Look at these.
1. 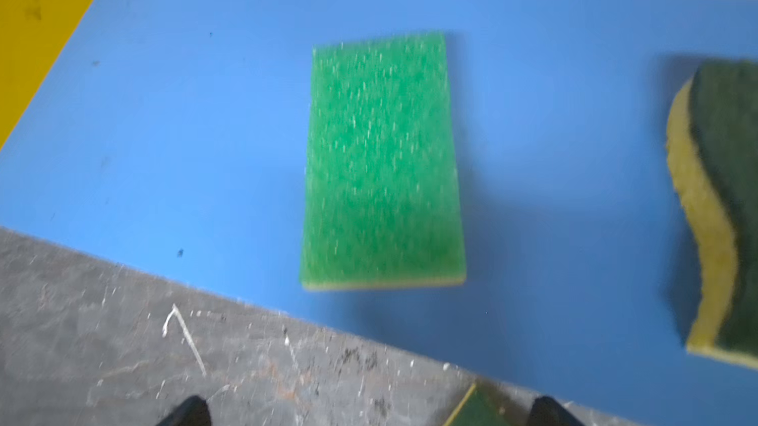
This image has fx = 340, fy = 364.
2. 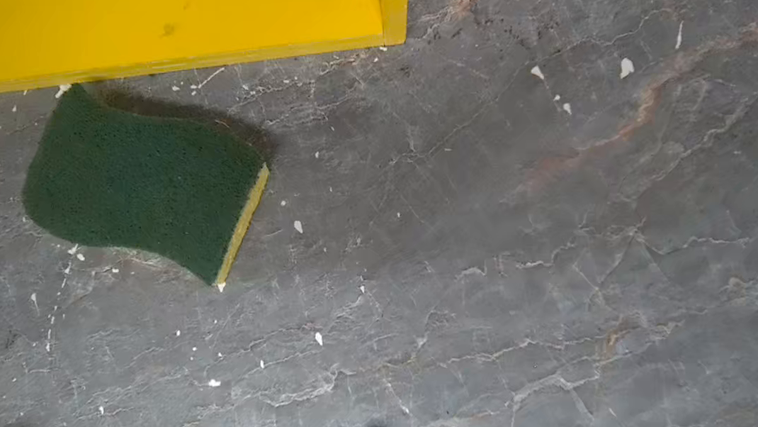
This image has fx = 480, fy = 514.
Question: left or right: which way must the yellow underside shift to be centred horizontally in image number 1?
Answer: Left.

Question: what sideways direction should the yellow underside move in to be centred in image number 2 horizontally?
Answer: Right.

